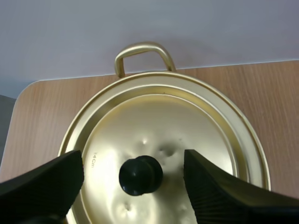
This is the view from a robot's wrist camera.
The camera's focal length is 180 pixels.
How much is the width of the black knob located at (139, 175)?
Roughly 23 millimeters.

what depth is the black knob located at (139, 175) at
Roughly 116 millimeters.

